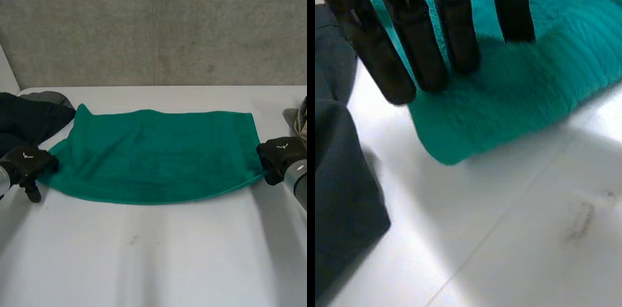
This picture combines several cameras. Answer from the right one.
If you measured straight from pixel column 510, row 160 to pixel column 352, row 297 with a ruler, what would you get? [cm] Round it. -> About 10 centimeters.
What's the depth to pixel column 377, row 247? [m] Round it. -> It's about 0.18 meters away.
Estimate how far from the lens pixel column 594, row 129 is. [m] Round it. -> Maybe 0.15 meters.
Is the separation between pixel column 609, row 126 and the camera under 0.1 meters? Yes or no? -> no
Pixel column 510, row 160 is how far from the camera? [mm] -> Its depth is about 163 millimeters.
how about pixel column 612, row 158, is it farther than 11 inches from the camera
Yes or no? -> no
